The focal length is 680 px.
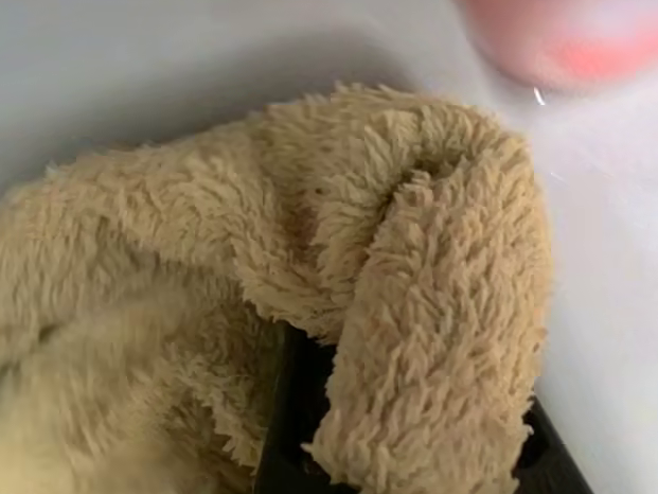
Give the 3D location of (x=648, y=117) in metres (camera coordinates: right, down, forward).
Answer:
(0.086, -0.035, 0.183)

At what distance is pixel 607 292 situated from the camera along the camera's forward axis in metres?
0.18

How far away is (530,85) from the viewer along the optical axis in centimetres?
17.2

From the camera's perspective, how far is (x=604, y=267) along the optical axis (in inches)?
6.97

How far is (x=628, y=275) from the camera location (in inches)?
7.02

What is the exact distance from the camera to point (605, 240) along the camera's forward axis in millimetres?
178

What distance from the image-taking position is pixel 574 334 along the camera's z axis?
17.4 cm

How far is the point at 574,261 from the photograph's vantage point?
0.576ft

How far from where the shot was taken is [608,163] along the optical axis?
0.590 ft

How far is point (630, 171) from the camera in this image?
0.593 feet
